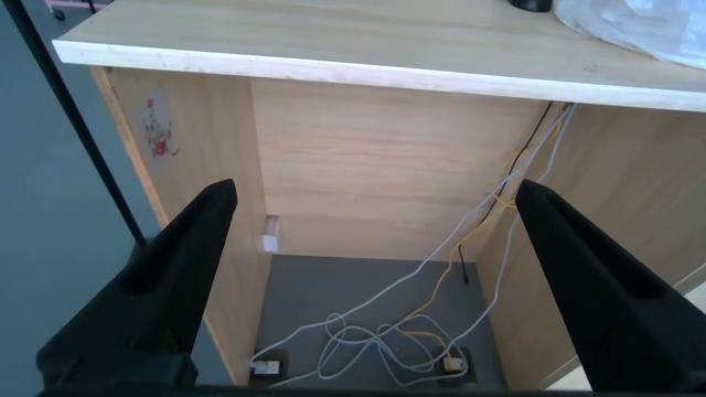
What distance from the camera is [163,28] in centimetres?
32.2

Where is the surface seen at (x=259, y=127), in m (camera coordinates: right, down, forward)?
(-0.233, -0.204, 0.918)

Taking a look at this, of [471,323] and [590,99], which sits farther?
[471,323]

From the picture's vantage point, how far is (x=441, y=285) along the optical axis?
1274mm

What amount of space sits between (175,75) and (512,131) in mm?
786

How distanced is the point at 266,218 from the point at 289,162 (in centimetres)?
21.9

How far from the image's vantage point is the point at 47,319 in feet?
3.494

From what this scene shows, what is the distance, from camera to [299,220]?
3.828ft

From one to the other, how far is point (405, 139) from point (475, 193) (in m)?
0.298

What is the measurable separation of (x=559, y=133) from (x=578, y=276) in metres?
0.930

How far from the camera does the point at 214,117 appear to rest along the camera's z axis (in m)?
0.614

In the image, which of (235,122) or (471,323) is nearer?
(235,122)

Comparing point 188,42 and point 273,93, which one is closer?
point 188,42

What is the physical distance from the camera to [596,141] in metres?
0.786

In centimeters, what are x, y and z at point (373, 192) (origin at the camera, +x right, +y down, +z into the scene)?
(5.5, -5.1, 109.0)

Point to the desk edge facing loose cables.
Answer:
[385, 332]

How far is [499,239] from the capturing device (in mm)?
1175

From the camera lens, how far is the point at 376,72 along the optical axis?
0.308m
